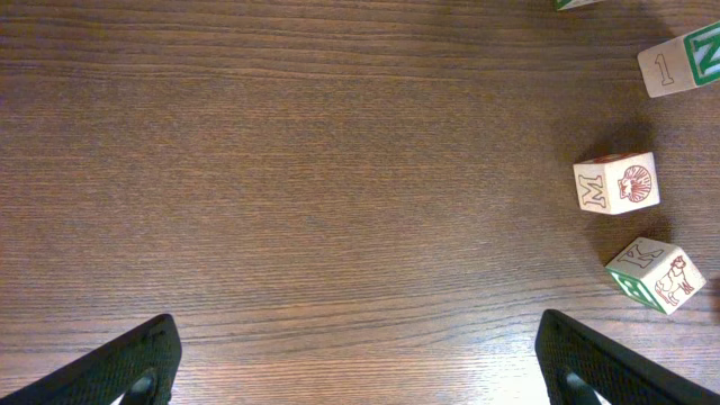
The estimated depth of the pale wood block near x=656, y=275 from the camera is 21.1 centimeters.
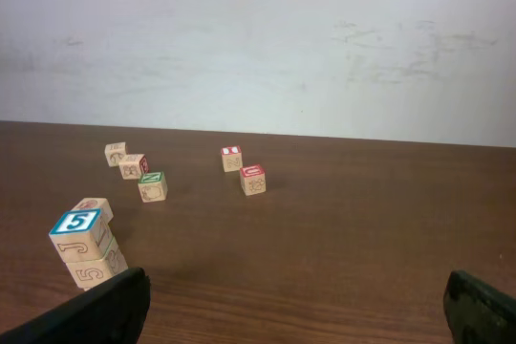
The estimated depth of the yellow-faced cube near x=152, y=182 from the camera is 42.4 centimeters.
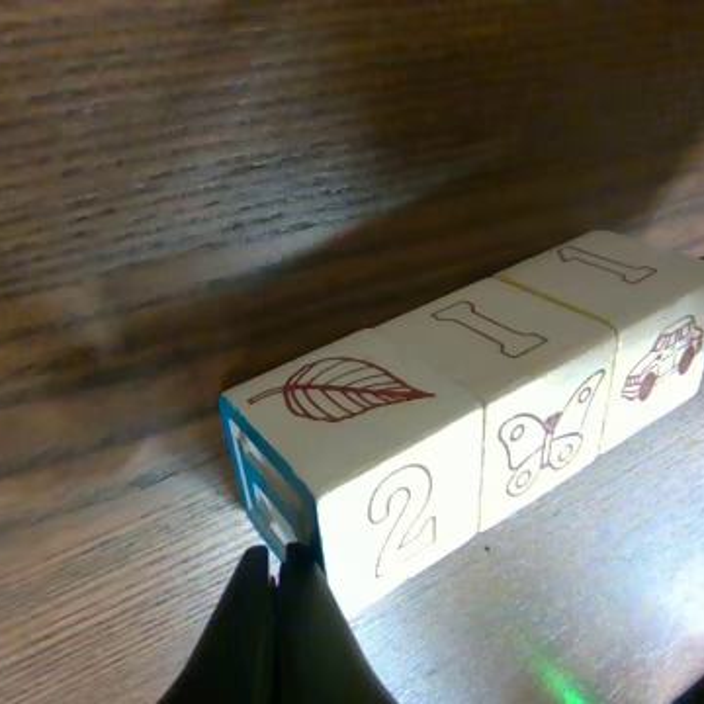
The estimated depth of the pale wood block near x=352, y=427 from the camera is 9.3 centimeters.
